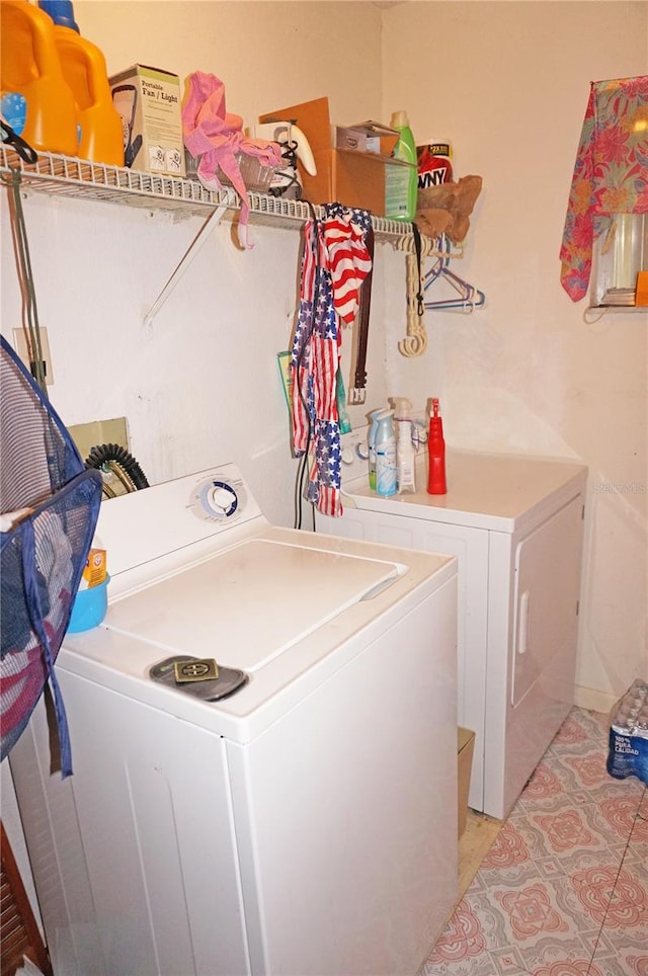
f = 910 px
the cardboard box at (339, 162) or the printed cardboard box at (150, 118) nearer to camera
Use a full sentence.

In the comparison between the cardboard box at (339, 162) and the printed cardboard box at (150, 118), the closer to the camera is the printed cardboard box.

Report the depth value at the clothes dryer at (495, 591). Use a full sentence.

The depth of the clothes dryer at (495, 591) is 2.31 metres.

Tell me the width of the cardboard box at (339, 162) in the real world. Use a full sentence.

The cardboard box at (339, 162) has a width of 0.36 metres.

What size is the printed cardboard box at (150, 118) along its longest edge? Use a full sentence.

Tip to tip, the printed cardboard box at (150, 118) measures about 0.23 metres.

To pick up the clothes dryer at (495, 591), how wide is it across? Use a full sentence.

The clothes dryer at (495, 591) measures 0.71 metres across.

